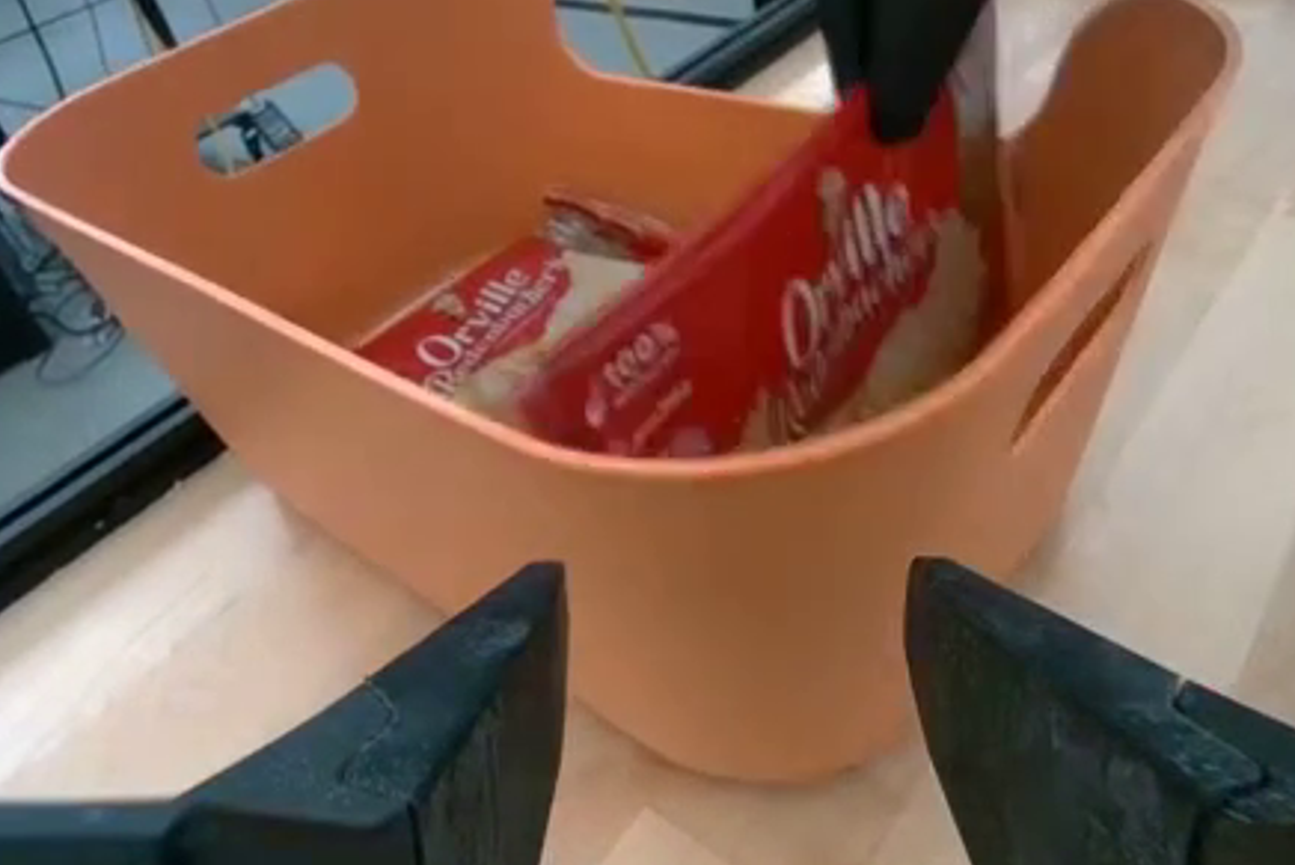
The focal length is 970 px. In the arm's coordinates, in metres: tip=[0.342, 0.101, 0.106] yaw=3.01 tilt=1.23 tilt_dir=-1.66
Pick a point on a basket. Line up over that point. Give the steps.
Basket: at (735, 554)
Going straight down, the gripper lands: below the picture
Gap right in the picture ≈ 0.000 m
Gap up in the picture ≈ 0.020 m
Picture right, in the arm's axes = (cos(yaw), sin(yaw)) = (cos(3.01), sin(3.01)) = (-0.991, 0.131)
Picture up, in the arm's axes = (-sin(yaw), cos(yaw)) = (-0.131, -0.991)
Move = gap right × picture right + gap up × picture up = 0.000 × (-0.991, 0.131) + 0.020 × (-0.131, -0.991) = (-0.003, -0.020) m
Target = tip + move = (0.342, 0.101) + (-0.003, -0.020) = (0.339, 0.081) m
Distance to move = √((-0.003)² + (-0.020)²) = 0.02022 m
Lined up already (within 0.02 m)? 0.02022 ≥ 0.02, so no
